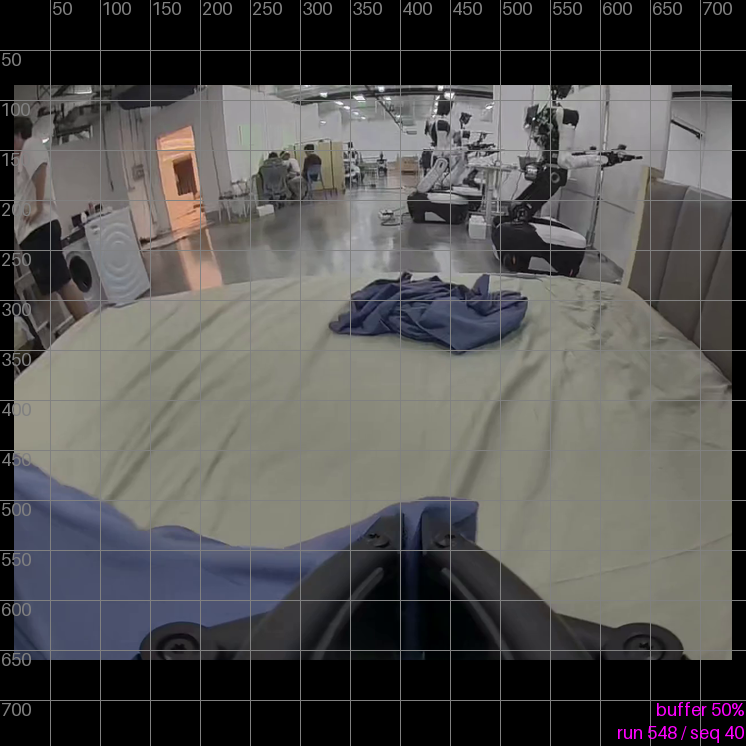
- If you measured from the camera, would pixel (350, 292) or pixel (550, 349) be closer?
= pixel (550, 349)
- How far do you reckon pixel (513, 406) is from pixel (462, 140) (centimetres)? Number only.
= 433.9
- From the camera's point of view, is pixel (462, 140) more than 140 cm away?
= yes
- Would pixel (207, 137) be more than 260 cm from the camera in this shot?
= yes
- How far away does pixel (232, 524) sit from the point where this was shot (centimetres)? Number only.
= 29.8
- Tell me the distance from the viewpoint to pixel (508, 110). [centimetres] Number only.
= 401.1
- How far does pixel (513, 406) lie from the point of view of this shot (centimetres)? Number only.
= 40.7
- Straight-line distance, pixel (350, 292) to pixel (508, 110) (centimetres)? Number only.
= 585.9
